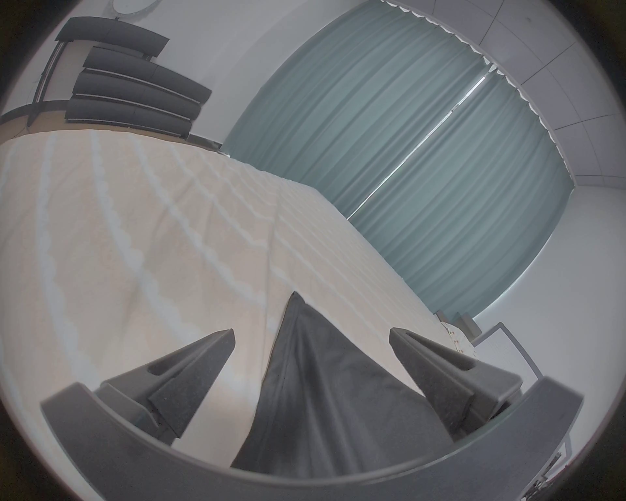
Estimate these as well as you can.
From the camera's viewpoint, is pixel x=193, y=113 closer in than pixel x=347, y=261? (Y/N) N
Quick one: depth of pixel x=439, y=310? Reply in plain English. The distance between the lens and pixel x=439, y=310 is 1.389 m.
What distance is pixel x=392, y=252 from the camera at? Reply in plain English. From the viewpoint of this photo, pixel x=392, y=252 is 1.391 m away.
Estimate the camera's range to pixel x=419, y=297. Reply in plain English. From the viewpoint of this photo, pixel x=419, y=297 is 1.412 m away.
Estimate how far pixel x=198, y=287 lies from pixel x=389, y=374 in the physical scene. Reply in plain English. The actual distance between pixel x=389, y=374 and pixel x=198, y=287 is close to 0.288 m.
Need the closer of pixel x=389, y=374 and pixel x=198, y=287 to the camera. Reply in plain English. For pixel x=389, y=374 versus pixel x=198, y=287, closer to the camera is pixel x=198, y=287.
